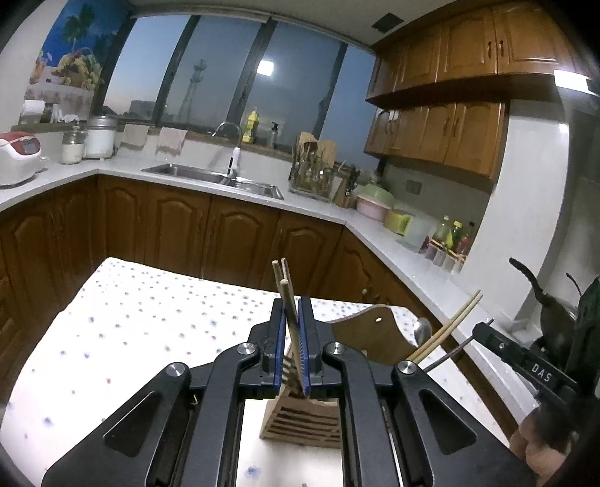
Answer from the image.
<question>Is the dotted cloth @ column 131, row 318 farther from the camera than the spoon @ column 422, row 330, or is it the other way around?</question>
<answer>the dotted cloth</answer>
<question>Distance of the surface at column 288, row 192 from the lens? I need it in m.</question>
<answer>1.516 m</answer>
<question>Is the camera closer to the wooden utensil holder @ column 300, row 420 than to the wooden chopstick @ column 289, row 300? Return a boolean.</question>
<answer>false</answer>
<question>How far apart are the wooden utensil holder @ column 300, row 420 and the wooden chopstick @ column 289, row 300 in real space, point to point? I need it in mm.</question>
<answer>149 mm</answer>
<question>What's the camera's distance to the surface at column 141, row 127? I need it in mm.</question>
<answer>1278 mm</answer>
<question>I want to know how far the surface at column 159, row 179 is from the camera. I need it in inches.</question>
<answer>38.9 in</answer>
